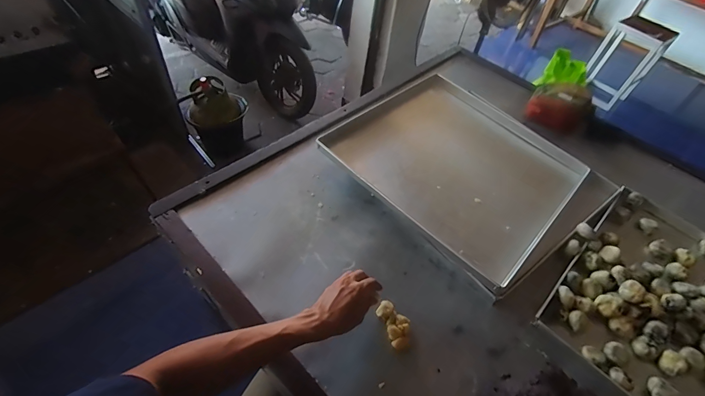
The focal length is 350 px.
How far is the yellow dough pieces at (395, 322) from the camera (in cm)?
61.4
